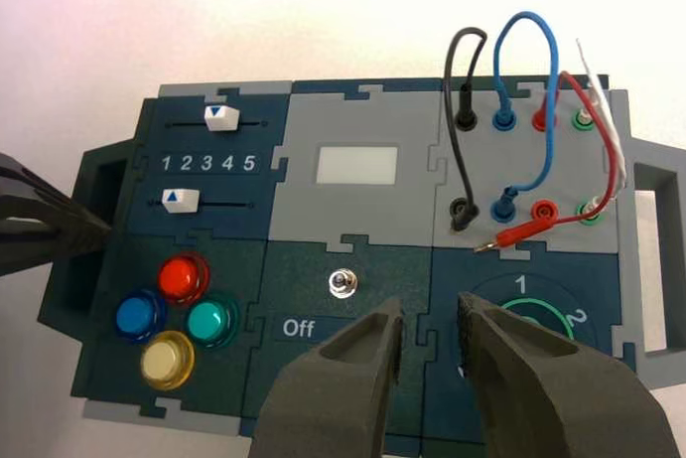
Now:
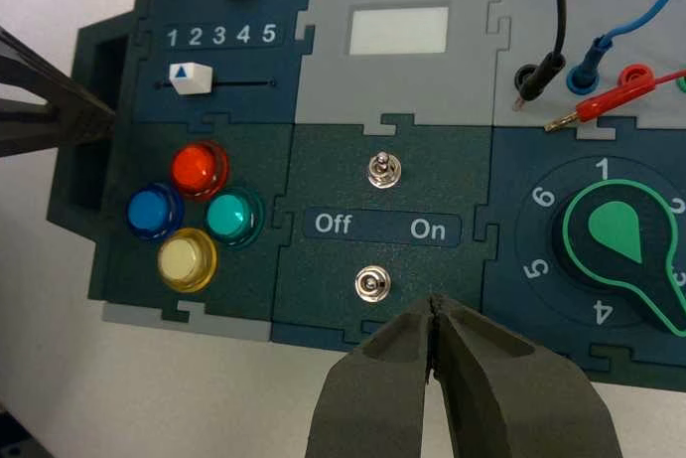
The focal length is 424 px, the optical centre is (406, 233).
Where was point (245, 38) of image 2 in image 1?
[229, 166]
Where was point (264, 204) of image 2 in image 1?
[239, 310]
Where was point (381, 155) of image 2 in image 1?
[341, 270]
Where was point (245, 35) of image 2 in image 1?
[229, 163]
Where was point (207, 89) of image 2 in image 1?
[194, 209]
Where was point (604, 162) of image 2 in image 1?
[522, 278]
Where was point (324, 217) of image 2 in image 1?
[291, 322]
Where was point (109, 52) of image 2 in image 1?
[110, 172]
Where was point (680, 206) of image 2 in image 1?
[582, 316]
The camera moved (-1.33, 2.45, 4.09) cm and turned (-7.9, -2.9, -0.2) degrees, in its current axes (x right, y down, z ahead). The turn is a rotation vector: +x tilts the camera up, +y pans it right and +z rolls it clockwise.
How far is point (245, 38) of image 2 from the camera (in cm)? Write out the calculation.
In image 1: (229, 166)
Lens distortion: small
Without the rotation = (229, 166) rotated by (7.9, 2.9, 0.2) degrees = (249, 106)
Parallax in y = 106 − 38 = 68 px
Pixels from centre = 106 − 233 = -127 px
Depth = (focal length × move down − pixels from centre × move ahead) / parallax = (424 × 2.45 − (-127) × 4.09) / 68 = (1038.8 − (-519.43)) / 68 = 1558.23 / 68 = 22.9 cm
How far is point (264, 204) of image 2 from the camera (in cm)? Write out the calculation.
In image 1: (239, 310)
Lens distortion: small
Without the rotation = (239, 310) rotated by (7.9, 2.9, 0.2) degrees = (265, 249)
Parallax in y = 249 − 204 = 45 px
Pixels from centre = 249 − 233 = 16 px
Depth = (focal length × move down − pixels from centre × move ahead) / parallax = (424 × 2.45 − 16 × 4.09) / 45 = (1038.8 − 65.44) / 45 = 973.36 / 45 = 21.6 cm
